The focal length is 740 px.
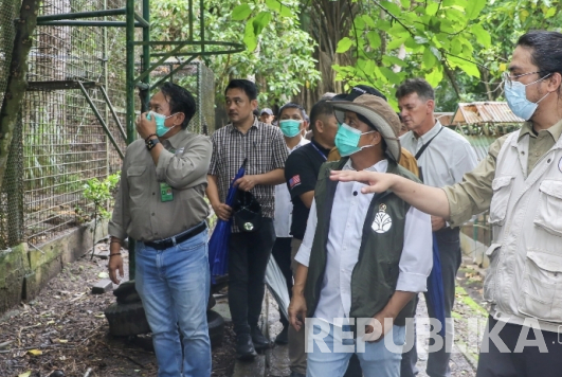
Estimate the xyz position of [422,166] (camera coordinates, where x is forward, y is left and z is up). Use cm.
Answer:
(506, -95, 15)

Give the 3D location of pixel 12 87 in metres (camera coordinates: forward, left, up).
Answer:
(4.94, 1.81, 0.68)

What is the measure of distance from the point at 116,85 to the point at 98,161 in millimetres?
1117

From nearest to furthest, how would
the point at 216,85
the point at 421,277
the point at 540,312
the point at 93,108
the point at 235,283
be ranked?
the point at 540,312 < the point at 421,277 < the point at 235,283 < the point at 93,108 < the point at 216,85

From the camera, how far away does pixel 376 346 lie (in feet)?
11.7

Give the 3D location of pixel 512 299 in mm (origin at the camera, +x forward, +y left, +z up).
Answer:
(2896, -888, -425)

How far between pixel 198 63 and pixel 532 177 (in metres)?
7.27

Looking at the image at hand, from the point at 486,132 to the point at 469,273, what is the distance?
9.12 feet

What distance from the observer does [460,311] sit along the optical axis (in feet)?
30.0

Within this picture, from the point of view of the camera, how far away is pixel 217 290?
7.23 meters

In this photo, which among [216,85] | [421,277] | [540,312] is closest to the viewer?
[540,312]

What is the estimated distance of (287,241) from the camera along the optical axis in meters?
5.96

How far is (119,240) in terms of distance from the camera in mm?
4699

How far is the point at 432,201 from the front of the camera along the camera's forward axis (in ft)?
10.7

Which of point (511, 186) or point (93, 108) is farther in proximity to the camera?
point (93, 108)

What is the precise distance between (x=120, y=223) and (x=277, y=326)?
298cm

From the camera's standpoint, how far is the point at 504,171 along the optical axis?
3077mm

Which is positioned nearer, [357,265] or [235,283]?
[357,265]

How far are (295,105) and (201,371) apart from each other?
313 cm

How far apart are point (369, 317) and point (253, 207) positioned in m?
2.22

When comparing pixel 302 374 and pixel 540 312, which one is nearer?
pixel 540 312

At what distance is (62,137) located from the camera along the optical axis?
861cm

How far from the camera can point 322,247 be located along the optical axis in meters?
3.63
